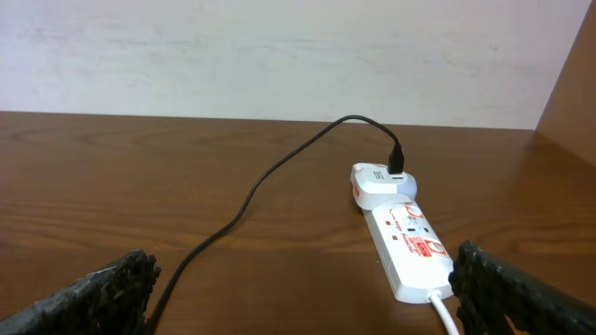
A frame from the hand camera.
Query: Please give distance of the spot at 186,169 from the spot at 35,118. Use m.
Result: 0.395 m
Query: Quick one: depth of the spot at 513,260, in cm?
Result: 32.5 cm
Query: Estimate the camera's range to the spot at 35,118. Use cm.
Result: 59.7 cm
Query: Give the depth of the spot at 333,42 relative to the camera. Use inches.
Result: 21.8 in
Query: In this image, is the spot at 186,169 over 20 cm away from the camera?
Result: Yes
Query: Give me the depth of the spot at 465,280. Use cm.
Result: 8.8 cm
